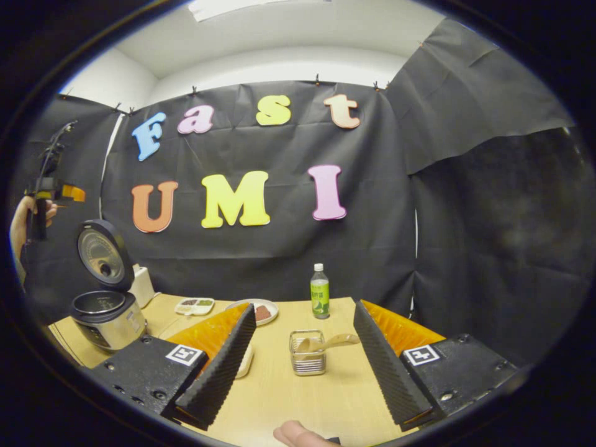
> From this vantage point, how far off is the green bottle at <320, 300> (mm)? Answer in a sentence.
From the lens, the green bottle at <320, 300> is about 607 millimetres away.
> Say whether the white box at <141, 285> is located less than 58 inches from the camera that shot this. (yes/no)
Yes
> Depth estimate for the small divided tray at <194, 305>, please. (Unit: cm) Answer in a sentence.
The estimated depth of the small divided tray at <194, 305> from the camera is 67.3 centimetres.
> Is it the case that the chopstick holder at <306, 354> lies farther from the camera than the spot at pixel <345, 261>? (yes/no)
No
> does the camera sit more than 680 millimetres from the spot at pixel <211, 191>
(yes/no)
Yes
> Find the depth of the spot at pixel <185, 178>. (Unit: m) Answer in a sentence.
In camera coordinates, the spot at pixel <185, 178> has a depth of 0.907 metres.
